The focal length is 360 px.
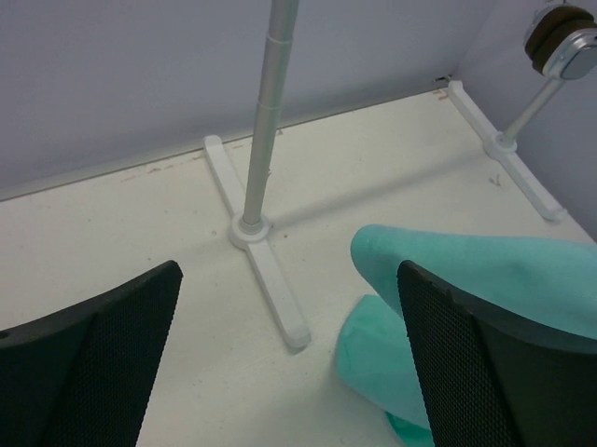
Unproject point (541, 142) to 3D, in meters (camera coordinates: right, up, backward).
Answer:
(0.499, 0.176, -0.757)

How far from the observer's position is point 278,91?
1.085 feet

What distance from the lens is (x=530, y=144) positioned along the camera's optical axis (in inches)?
30.62

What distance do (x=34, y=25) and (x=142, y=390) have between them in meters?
0.475

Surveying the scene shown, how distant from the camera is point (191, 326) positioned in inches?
18.78

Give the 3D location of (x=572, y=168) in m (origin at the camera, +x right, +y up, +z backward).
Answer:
(0.536, 0.117, -0.719)

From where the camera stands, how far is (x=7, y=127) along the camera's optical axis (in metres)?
0.480

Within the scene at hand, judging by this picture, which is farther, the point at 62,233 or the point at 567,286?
the point at 62,233

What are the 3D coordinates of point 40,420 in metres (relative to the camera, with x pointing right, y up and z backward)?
(-0.053, -0.039, -0.072)

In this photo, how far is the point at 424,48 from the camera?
2.459 feet

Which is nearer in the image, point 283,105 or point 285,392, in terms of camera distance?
point 285,392

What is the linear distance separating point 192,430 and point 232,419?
4.7cm

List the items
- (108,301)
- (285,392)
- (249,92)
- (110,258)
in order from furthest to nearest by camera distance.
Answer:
(249,92)
(110,258)
(285,392)
(108,301)

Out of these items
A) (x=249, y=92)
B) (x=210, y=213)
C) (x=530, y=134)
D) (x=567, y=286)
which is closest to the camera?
(x=567, y=286)

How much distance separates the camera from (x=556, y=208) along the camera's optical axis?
26.65 inches

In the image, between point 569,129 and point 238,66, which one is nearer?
point 238,66

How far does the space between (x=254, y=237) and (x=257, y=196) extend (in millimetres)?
86

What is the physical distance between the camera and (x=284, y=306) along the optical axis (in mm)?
491

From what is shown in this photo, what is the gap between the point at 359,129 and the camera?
72.0cm

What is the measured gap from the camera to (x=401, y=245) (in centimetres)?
16.5

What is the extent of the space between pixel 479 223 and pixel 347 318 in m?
0.320

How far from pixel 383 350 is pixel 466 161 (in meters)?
0.456

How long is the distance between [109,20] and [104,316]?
47.4 centimetres
